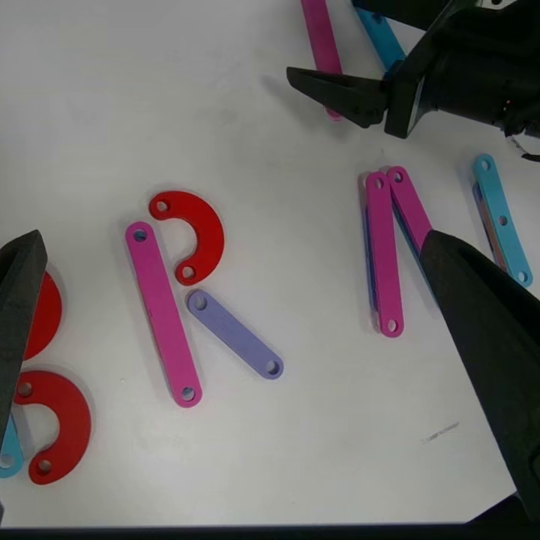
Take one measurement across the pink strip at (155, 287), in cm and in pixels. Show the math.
Real span: about 13.2 cm
Edges: (136, 222), (190, 406)
Span in the image = sqrt((190 - 136)^2 + (406 - 222)^2) = 192 px
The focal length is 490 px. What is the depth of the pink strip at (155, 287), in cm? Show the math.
Distance = focal length * real span / span in the image = 490 * 13.2 / 192 = 33.7 cm
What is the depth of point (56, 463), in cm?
30.6
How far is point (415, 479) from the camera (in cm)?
37.5
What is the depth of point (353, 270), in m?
0.38
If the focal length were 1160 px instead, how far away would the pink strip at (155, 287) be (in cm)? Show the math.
Distance = focal length * real span / span in the image = 1160 * 13.2 / 192 = 79.8 cm
